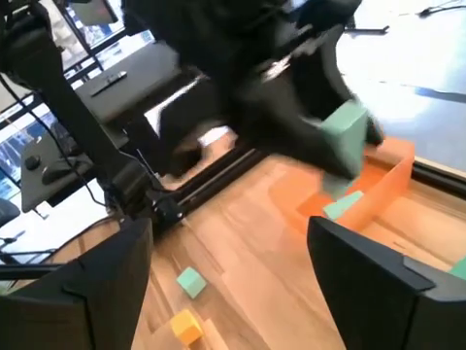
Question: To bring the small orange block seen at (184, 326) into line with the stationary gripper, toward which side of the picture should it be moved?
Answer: Right

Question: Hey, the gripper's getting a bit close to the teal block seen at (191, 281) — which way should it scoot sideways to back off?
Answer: Right

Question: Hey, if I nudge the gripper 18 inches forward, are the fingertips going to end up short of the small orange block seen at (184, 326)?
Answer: No

